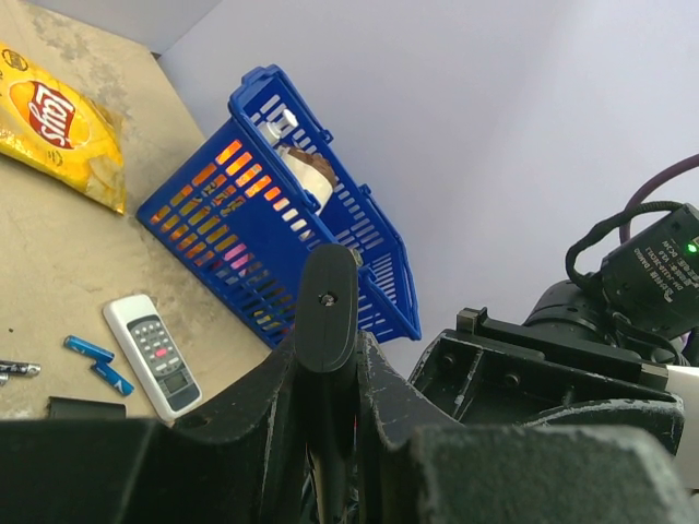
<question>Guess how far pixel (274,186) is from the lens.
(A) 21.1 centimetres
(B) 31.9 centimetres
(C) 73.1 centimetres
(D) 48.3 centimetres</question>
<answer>D</answer>
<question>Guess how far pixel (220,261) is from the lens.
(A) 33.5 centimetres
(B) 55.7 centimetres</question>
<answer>B</answer>
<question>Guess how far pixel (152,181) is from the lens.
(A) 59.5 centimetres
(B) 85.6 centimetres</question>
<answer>A</answer>
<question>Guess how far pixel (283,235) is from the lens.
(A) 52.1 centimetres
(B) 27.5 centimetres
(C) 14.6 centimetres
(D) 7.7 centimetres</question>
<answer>A</answer>
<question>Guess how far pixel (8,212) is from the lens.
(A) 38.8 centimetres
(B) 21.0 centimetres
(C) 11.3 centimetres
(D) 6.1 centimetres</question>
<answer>A</answer>
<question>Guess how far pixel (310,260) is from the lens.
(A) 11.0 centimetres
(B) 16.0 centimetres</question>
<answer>A</answer>
